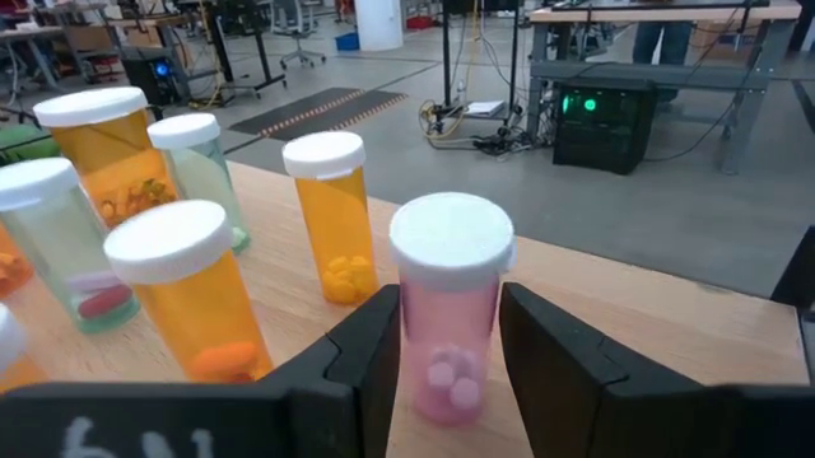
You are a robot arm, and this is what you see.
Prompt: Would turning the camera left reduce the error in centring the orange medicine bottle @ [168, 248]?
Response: yes

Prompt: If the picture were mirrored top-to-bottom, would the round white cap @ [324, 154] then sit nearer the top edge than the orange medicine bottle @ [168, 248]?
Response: no

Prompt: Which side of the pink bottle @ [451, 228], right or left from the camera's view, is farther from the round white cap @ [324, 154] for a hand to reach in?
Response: right

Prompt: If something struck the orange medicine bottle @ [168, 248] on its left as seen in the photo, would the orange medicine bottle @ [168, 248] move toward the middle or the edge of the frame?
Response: the middle

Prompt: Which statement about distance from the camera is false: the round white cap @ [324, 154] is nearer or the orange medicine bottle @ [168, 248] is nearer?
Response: the round white cap is nearer

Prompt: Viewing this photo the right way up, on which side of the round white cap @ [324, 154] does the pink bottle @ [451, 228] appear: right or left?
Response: right

